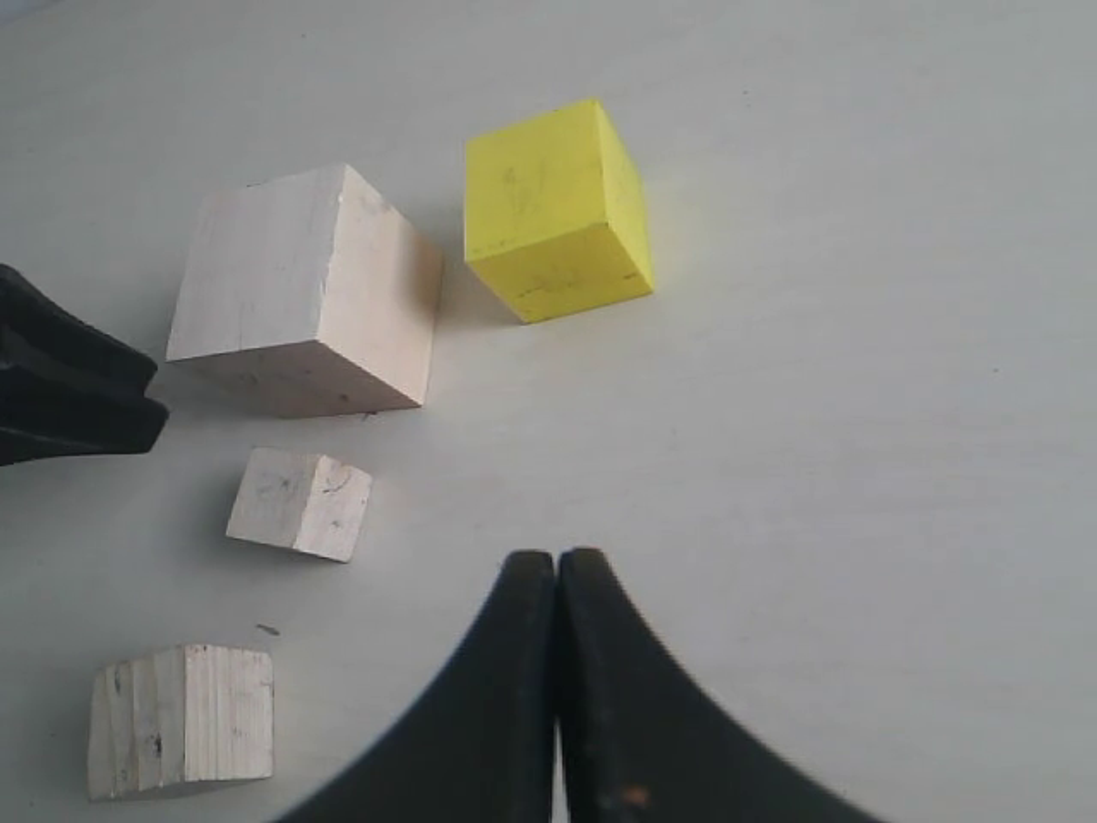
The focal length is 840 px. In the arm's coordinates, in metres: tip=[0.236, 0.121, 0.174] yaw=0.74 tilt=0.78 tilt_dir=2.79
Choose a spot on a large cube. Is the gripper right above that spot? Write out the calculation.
Large cube: at (311, 283)
Going straight down, the gripper lands at: (775, 646)
Gap right in the picture ≈ -0.158 m
Gap up in the picture ≈ 0.132 m
Picture right, in the arm's axes = (cos(yaw), sin(yaw)) = (cos(0.74), sin(0.74)) = (0.738, 0.674)
Picture up, in the arm's axes = (-sin(yaw), cos(yaw)) = (-0.674, 0.738)
Move = gap right * picture right + gap up * picture up = -0.158 * (0.738, 0.674) + 0.132 * (-0.674, 0.738) = (-0.206, -0.009) m
Goal = tip + move = (0.236, 0.121) + (-0.206, -0.009) = (0.030, 0.112) m
Length of the move = sqrt((-0.206)^2 + (-0.009)^2) = 0.206 m
Lined up (within 0.02 m)? 0.206 >= 0.02, so no
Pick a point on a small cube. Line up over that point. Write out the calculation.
Small cube: at (184, 712)
Going straight down, the gripper lands at: (775, 646)
Gap right in the picture ≈ -0.213 m
Gap up in the picture ≈ -0.027 m
Picture right, in the arm's axes = (cos(yaw), sin(yaw)) = (cos(0.74), sin(0.74)) = (0.738, 0.674)
Picture up, in the arm's axes = (-sin(yaw), cos(yaw)) = (-0.674, 0.738)
Move = gap right * picture right + gap up * picture up = -0.213 * (0.738, 0.674) + (-0.027) * (-0.674, 0.738) = (-0.139, -0.163) m
Goal = tip + move = (0.236, 0.121) + (-0.139, -0.163) = (0.097, -0.042) m
Length of the move = sqrt((-0.139)^2 + (-0.163)^2) = 0.214 m
Already lined up (within 0.02 m)? 0.214 >= 0.02, so no
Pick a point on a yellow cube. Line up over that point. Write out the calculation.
Yellow cube: at (554, 192)
Going straight down, the gripper lands at: (775, 646)
Gap right in the picture ≈ -0.065 m
Gap up in the picture ≈ 0.165 m
Picture right, in the arm's axes = (cos(yaw), sin(yaw)) = (cos(0.74), sin(0.74)) = (0.738, 0.674)
Picture up, in the arm's axes = (-sin(yaw), cos(yaw)) = (-0.674, 0.738)
Move = gap right * picture right + gap up * picture up = -0.065 * (0.738, 0.674) + 0.165 * (-0.674, 0.738) = (-0.159, 0.078) m
Goal = tip + move = (0.236, 0.121) + (-0.159, 0.078) = (0.077, 0.199) m
Length of the move = sqrt((-0.159)^2 + 0.078^2) = 0.177 m
Already lined up (within 0.02 m)? 0.177 >= 0.02, so no
